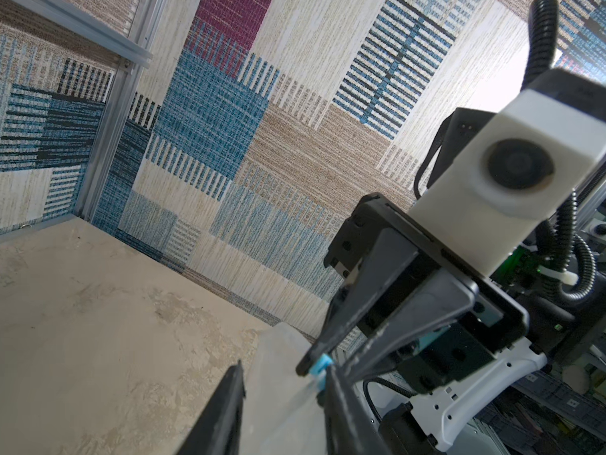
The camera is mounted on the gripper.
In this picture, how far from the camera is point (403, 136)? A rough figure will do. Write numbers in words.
twenty-four inches
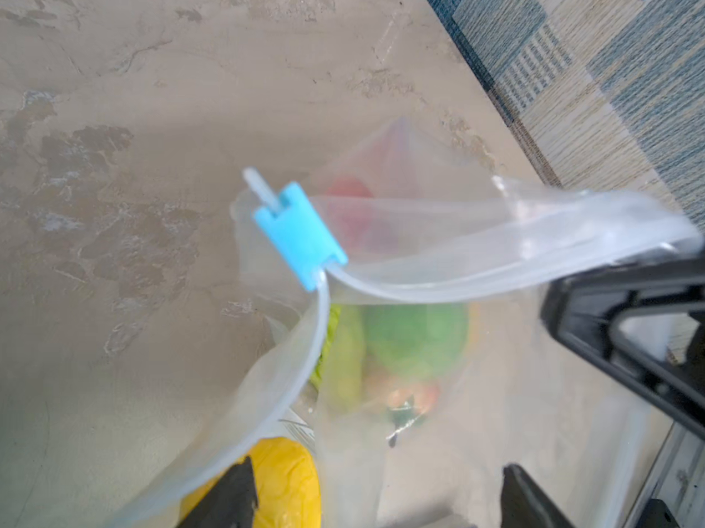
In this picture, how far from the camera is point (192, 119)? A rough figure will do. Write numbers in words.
fourteen inches
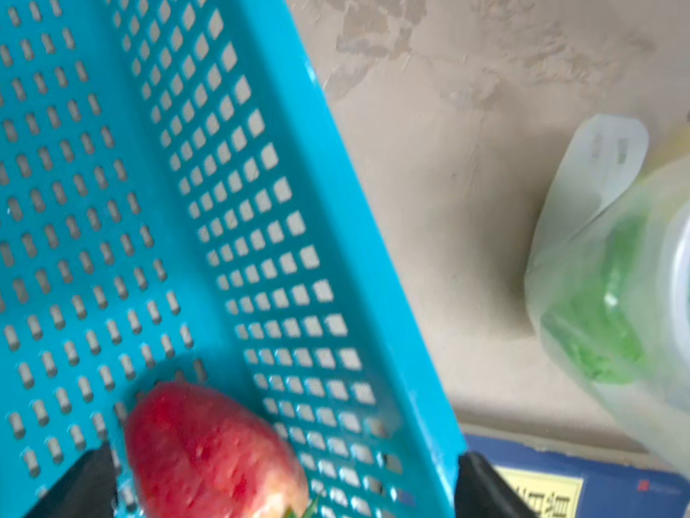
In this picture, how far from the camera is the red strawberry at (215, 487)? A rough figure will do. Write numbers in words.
seven inches
